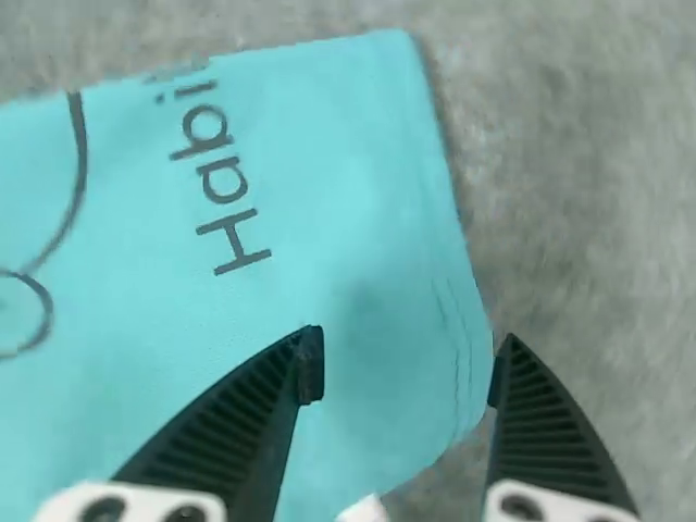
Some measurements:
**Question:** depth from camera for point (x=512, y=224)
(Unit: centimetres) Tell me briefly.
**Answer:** The depth is 18.7 centimetres.

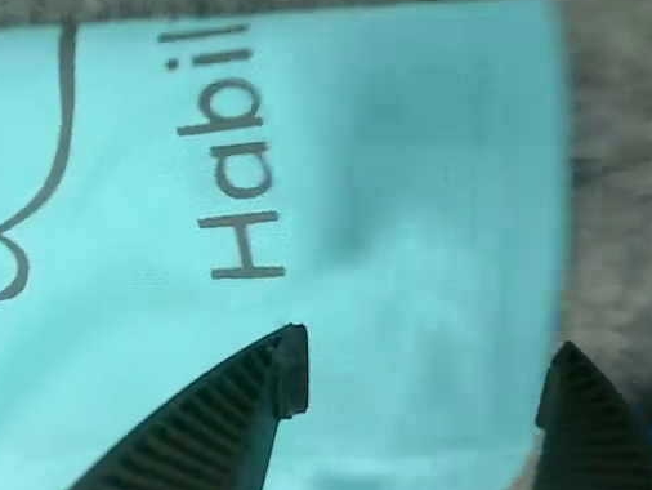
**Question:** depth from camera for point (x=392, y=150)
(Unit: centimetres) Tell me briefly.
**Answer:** The depth is 13.4 centimetres.

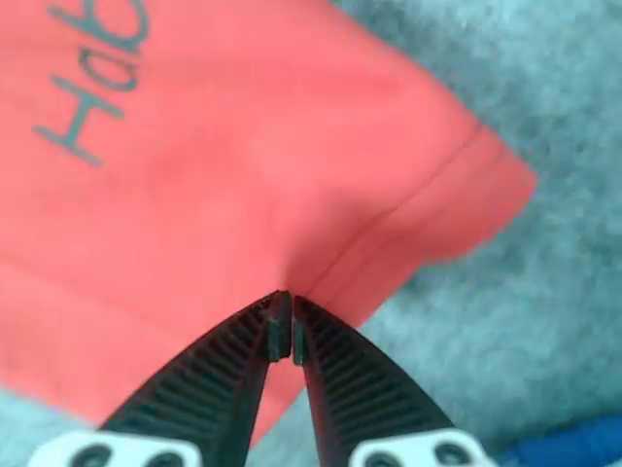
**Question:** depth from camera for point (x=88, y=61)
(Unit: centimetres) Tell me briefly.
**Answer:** The depth is 9.9 centimetres.

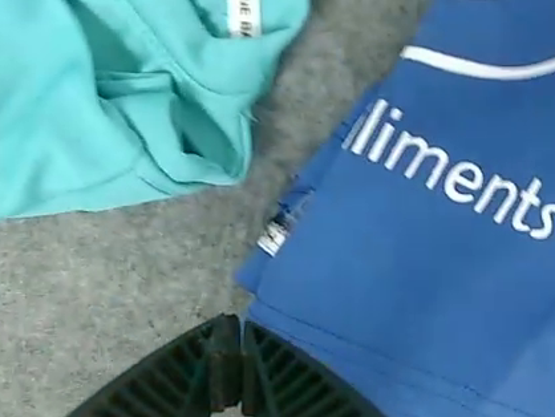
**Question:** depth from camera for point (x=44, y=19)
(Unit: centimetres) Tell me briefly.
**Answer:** The depth is 19.5 centimetres.

